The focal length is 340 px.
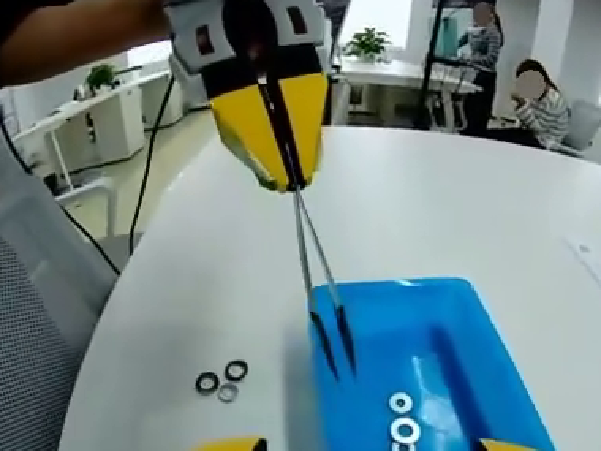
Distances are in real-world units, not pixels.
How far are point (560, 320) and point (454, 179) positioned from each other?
0.32 m

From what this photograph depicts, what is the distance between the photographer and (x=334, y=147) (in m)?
0.63

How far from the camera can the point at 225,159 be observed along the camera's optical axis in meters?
0.61

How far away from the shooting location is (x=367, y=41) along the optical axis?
2.77m

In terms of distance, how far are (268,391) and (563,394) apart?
23.6 cm

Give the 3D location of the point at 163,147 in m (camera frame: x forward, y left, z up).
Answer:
(3.262, 1.448, 0.852)

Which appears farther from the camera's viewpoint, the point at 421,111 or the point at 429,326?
the point at 421,111

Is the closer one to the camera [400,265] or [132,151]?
[400,265]

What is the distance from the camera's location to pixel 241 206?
1.458ft

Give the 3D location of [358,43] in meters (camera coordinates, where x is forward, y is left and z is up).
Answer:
(2.797, -0.432, 1.734)

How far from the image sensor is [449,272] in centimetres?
31.4

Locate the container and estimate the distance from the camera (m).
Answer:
[454, 348], 0.224 m

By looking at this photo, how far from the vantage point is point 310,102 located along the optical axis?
13.1 centimetres

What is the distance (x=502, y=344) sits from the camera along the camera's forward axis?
17.4 cm

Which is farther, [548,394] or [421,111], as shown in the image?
[421,111]

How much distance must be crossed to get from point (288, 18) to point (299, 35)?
0.02 meters

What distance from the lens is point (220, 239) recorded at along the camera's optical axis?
381 millimetres

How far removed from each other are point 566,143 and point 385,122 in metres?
1.60

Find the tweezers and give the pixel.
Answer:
(345,329)
